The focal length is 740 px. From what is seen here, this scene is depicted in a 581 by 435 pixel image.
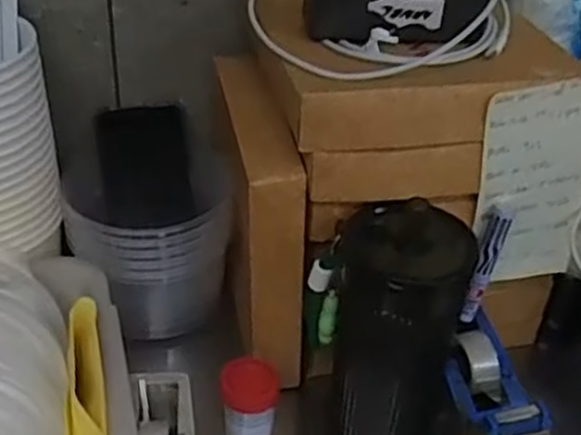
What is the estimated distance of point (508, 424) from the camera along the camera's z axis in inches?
19.27

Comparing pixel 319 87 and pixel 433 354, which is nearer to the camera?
pixel 319 87

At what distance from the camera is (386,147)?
19.09 inches

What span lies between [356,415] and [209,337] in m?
0.173

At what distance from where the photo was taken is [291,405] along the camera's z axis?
630 mm

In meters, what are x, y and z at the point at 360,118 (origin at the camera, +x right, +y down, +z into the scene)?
(0.044, -0.062, 0.469)

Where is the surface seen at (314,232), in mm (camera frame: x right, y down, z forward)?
(17, 11, 522)

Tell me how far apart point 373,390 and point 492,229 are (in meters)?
0.148

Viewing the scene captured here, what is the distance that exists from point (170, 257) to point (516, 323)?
0.300 m

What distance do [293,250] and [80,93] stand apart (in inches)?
10.36

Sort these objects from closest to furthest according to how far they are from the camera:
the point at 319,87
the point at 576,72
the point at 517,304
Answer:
the point at 319,87
the point at 576,72
the point at 517,304

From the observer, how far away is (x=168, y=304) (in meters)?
0.655

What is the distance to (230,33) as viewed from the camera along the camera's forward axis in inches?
25.71

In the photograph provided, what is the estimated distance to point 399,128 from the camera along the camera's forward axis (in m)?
0.482

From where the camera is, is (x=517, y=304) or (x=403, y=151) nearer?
(x=403, y=151)

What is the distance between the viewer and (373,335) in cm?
52.6

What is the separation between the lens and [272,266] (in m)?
0.528

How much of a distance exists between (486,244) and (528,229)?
44 millimetres

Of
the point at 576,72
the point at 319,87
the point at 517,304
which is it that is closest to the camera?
the point at 319,87

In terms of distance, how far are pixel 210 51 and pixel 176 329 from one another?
0.255m

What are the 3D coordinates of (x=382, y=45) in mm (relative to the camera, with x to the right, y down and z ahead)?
(64, -121, 521)

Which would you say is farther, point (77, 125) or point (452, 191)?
point (77, 125)

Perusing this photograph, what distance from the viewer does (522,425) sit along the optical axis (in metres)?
0.491
